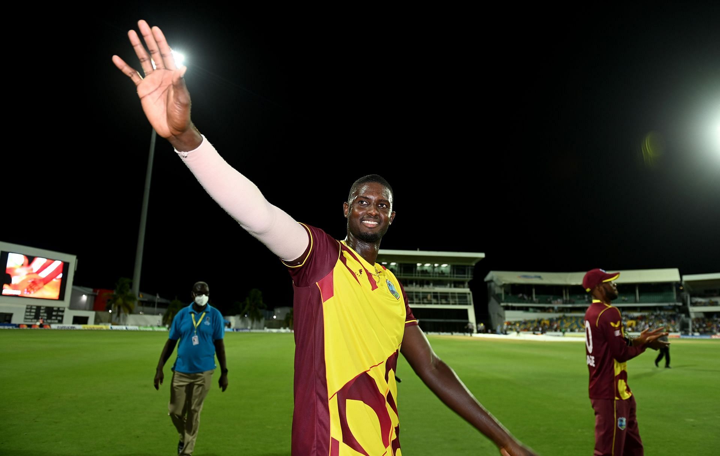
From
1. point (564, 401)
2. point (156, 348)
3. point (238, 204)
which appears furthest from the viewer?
point (156, 348)

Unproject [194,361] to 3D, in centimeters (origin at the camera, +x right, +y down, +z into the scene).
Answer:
(-264, 213, 702)

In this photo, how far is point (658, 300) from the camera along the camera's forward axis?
76.4 meters

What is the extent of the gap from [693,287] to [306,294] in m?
96.3

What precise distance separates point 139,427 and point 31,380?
246 inches

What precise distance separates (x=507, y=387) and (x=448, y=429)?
567cm

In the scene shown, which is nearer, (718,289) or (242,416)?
(242,416)

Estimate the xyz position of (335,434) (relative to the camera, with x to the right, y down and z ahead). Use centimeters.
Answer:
(-11, 93, 198)

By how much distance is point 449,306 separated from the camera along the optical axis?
261ft

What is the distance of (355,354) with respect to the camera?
2094 millimetres

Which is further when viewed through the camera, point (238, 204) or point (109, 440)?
point (109, 440)

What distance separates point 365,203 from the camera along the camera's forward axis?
2.53 metres

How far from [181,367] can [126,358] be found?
41.5 ft

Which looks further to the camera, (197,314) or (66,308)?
(66,308)

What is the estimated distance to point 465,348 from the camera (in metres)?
30.5

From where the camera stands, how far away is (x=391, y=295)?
2.42m

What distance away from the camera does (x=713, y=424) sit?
8.42m

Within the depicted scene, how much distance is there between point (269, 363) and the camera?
17656 millimetres

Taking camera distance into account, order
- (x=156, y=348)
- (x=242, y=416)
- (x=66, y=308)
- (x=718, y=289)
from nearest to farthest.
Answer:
1. (x=242, y=416)
2. (x=156, y=348)
3. (x=66, y=308)
4. (x=718, y=289)

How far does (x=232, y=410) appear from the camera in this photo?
9164 mm

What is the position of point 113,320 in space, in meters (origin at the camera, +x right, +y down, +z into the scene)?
(-34.40, 12.86, 61.59)

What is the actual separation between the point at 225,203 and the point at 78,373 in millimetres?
14418

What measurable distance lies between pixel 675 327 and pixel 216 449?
7332 centimetres
